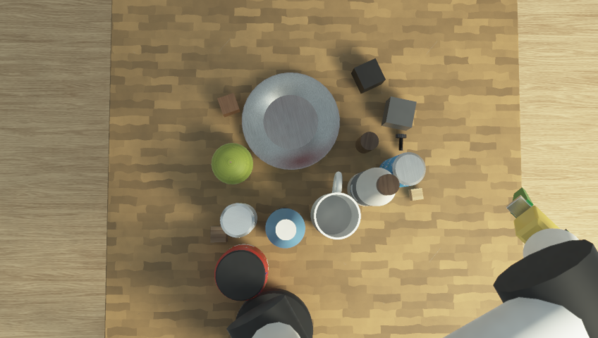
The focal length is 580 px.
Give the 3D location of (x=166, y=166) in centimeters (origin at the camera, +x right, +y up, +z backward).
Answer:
(-23.5, 0.4, -102.0)

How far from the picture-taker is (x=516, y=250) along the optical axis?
1035 millimetres

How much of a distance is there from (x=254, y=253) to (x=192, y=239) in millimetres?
143

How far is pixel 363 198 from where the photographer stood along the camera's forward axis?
88.7 centimetres

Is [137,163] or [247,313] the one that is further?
[137,163]

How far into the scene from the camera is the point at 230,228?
885 mm

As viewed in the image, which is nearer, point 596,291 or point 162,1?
point 596,291

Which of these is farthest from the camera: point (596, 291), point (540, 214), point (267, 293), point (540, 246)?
point (267, 293)

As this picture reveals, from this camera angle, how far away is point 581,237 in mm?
1723

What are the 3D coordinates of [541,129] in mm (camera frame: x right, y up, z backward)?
(733, 120, -1739)

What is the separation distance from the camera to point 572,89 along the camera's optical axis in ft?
5.744

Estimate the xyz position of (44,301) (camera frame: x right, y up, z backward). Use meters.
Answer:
(-0.728, -0.381, -1.652)

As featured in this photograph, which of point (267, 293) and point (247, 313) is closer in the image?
point (247, 313)

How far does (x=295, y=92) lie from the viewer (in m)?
1.031

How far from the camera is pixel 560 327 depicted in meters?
0.506

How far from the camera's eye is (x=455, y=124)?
1044mm

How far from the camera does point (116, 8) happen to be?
3.392 feet

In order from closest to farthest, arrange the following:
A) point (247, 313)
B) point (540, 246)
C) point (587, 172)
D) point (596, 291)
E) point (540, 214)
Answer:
point (596, 291) → point (540, 246) → point (540, 214) → point (247, 313) → point (587, 172)

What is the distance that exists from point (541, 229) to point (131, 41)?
746 mm

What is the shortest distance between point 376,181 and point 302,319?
301mm

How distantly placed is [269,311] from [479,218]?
16.91 inches

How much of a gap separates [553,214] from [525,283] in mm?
1299

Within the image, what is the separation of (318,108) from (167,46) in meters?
0.292
